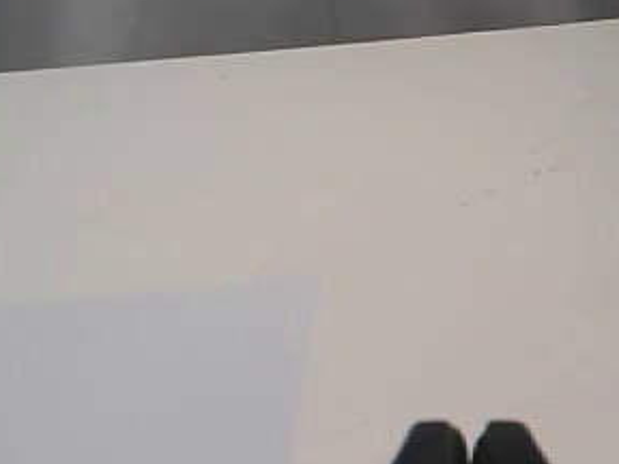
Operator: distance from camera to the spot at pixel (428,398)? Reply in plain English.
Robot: Around 15.4 in.
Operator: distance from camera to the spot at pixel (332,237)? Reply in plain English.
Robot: Around 19.3 in.
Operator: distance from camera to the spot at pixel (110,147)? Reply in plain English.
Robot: Around 23.5 in.
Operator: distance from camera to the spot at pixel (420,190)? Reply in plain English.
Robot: Around 20.2 in.
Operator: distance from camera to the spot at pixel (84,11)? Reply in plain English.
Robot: Around 31.1 in.
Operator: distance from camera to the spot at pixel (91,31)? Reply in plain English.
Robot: Around 31.3 in.
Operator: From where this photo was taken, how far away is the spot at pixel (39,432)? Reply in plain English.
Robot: I'd estimate 16.2 in.
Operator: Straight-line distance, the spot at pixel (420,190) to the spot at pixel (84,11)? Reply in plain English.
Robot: Roughly 14.6 in.
